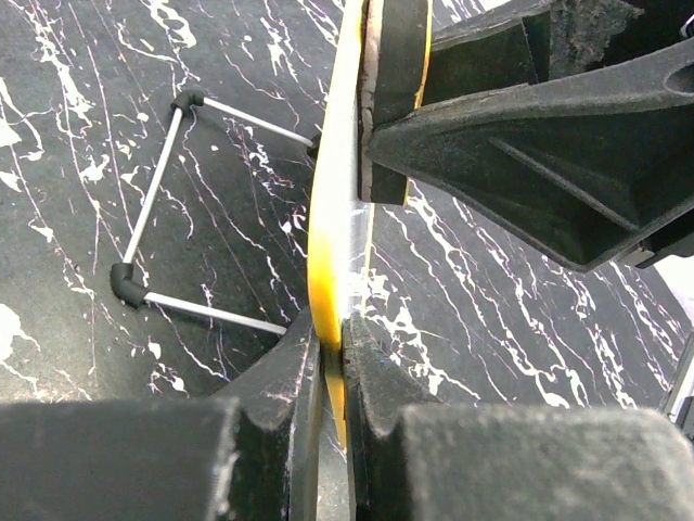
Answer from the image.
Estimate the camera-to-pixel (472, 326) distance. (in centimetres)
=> ~39.4 cm.
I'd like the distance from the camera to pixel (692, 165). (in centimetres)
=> ~11.7 cm.
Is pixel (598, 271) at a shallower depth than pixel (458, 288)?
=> No.
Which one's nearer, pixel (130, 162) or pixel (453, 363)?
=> Pixel (130, 162).
